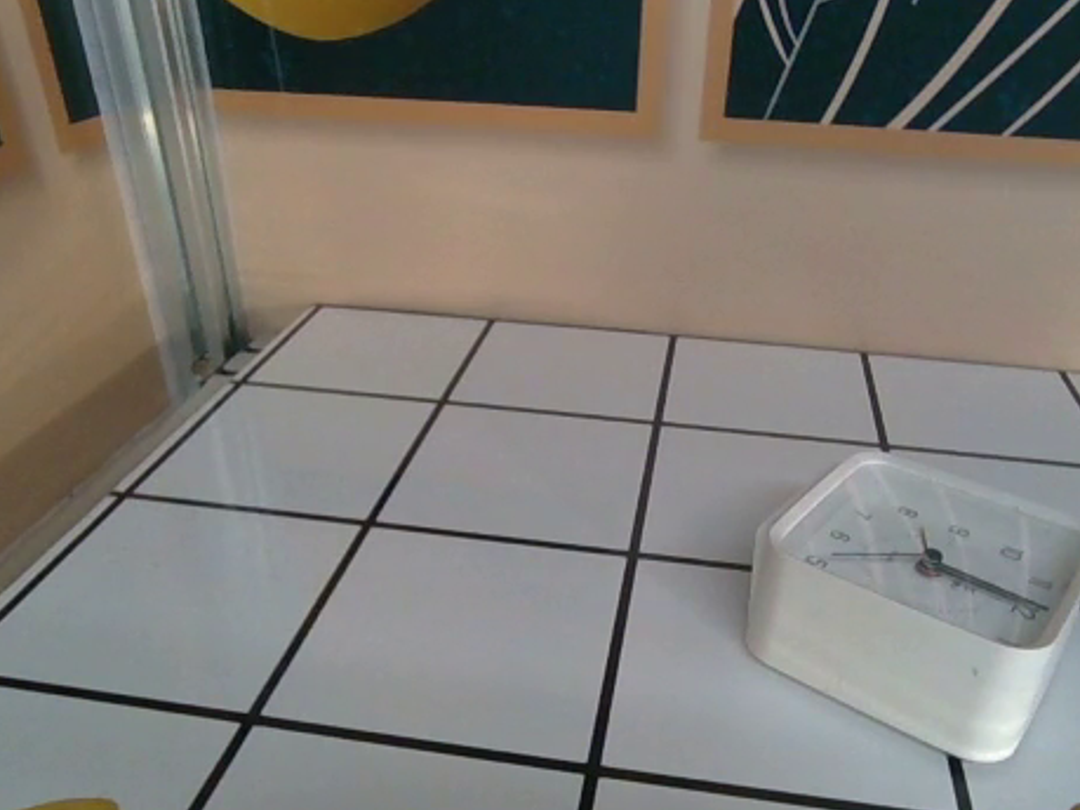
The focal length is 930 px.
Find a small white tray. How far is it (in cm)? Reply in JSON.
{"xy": [923, 601], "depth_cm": 26.6}
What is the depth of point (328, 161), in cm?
47.8
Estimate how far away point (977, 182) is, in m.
0.436
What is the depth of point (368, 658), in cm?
29.1
